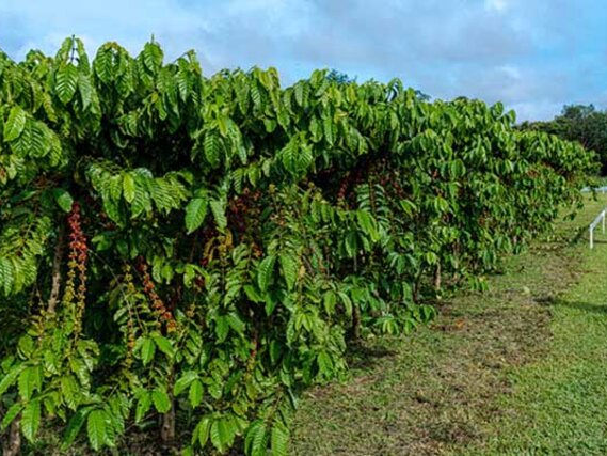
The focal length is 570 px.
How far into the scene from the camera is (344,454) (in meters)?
2.91

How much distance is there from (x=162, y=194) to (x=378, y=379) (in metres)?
2.47

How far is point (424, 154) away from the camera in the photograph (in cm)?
366

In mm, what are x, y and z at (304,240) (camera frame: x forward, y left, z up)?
(2535, -5, -57)

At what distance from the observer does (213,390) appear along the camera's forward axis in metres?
2.34

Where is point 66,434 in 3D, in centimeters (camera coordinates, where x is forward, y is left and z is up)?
(201, 84, -73)

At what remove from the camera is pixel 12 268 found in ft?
6.08

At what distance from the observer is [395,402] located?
141 inches

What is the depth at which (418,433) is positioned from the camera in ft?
10.4

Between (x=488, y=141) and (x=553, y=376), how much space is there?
2.11 m

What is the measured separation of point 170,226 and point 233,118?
543 mm

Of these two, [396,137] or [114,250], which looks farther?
[396,137]

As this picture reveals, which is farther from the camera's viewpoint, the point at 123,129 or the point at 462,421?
the point at 462,421

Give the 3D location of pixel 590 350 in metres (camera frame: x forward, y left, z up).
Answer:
(4.47, -2.24, -0.96)

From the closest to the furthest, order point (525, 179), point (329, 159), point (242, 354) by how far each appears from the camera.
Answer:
point (242, 354), point (329, 159), point (525, 179)

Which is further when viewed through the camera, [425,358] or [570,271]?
[570,271]

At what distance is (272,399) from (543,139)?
6.80 metres

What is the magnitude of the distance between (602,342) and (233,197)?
367 centimetres

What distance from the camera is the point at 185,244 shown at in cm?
251

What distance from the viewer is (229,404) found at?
2.45 m

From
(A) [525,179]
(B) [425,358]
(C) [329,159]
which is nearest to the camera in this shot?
(C) [329,159]

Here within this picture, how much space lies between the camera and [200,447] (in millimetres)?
2657

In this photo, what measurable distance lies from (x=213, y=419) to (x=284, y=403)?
1.14 feet
